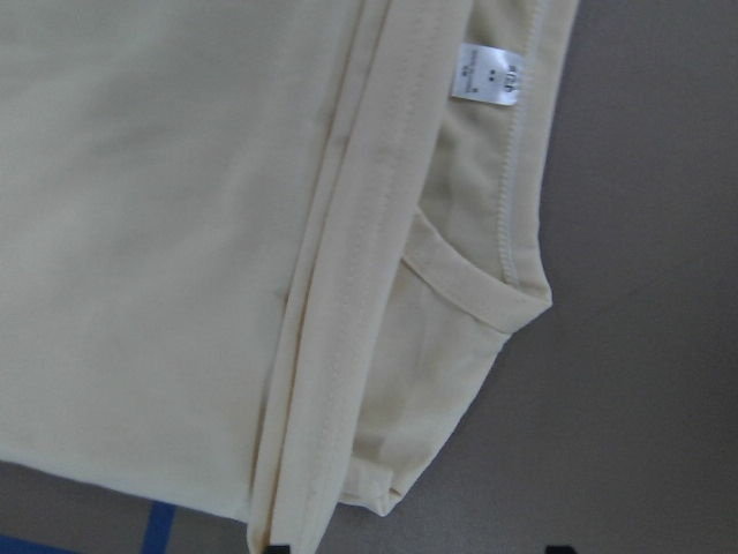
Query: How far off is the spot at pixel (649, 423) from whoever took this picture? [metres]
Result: 0.229
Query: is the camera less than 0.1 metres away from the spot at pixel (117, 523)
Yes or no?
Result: No.
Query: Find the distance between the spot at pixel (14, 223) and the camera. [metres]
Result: 0.210
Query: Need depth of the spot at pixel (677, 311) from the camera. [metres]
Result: 0.225
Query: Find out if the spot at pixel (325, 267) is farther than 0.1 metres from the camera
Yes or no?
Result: Yes.
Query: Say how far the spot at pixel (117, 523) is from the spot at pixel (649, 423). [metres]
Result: 0.233
